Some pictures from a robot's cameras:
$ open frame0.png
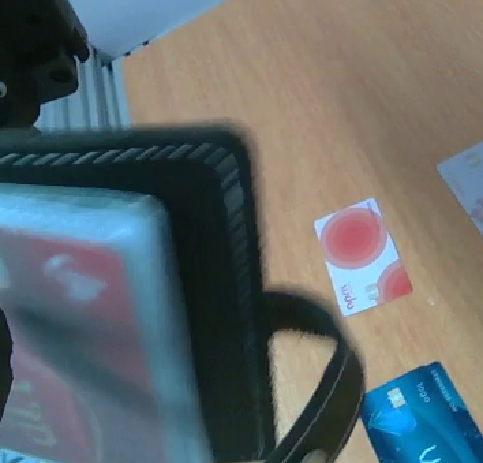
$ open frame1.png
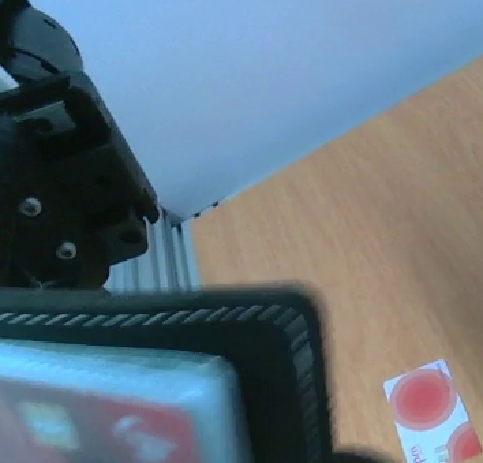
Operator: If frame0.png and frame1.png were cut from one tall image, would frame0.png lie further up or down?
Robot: Down
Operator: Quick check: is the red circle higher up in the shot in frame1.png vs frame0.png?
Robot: No
